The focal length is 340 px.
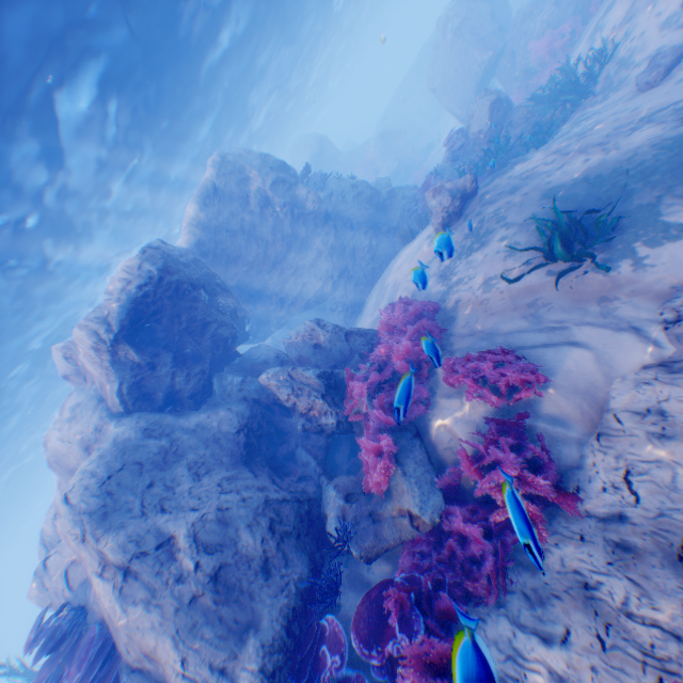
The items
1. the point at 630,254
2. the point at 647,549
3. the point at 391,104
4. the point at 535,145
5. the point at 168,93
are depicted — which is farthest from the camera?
the point at 391,104

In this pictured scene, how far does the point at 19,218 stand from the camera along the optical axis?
10930 millimetres

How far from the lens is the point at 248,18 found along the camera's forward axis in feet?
51.5

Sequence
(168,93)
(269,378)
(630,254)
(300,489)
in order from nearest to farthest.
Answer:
(630,254) < (300,489) < (269,378) < (168,93)

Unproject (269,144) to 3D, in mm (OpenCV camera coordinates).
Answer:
(-7554, -20648, 35812)

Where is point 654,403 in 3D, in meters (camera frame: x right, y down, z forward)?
(3.93, 0.78, 4.29)

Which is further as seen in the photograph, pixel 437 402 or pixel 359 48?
pixel 359 48

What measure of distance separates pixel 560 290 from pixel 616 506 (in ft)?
11.2

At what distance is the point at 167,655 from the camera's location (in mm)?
5012

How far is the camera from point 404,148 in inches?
1196

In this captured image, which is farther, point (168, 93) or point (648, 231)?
point (168, 93)

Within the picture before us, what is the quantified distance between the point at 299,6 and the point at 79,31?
16841mm

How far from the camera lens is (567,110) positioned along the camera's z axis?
11398 millimetres

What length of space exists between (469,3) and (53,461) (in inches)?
1213

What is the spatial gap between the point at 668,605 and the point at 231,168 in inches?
648

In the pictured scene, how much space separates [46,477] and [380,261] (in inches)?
2043

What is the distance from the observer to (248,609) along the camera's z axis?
5324 millimetres

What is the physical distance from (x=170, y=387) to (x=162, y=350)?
1.05m

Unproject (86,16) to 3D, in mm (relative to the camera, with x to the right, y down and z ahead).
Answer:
(-6411, -8185, 8602)

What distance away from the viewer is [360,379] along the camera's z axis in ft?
24.8

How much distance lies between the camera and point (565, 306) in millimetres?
5613

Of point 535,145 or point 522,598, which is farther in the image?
point 535,145

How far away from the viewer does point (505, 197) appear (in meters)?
8.43
